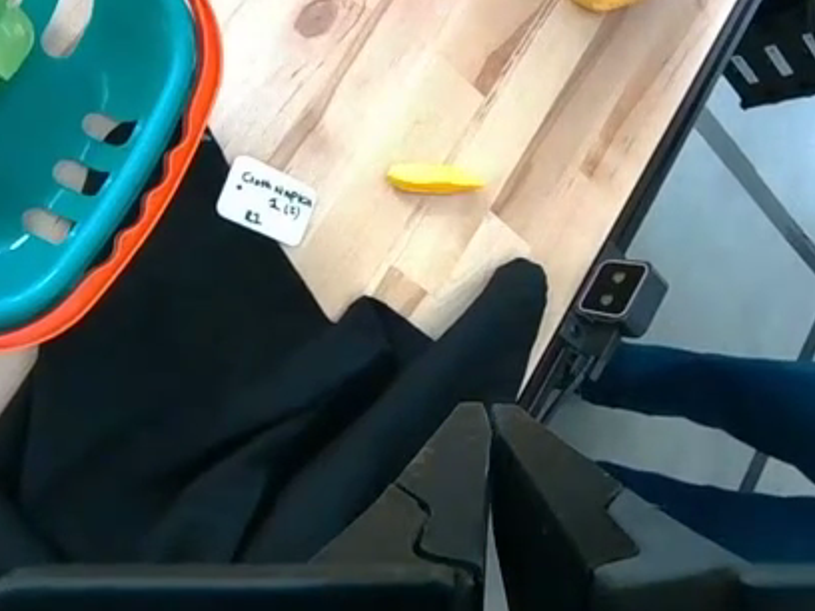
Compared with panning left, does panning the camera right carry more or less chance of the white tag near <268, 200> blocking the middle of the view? less
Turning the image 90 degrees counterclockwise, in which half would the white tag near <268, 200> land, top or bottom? bottom
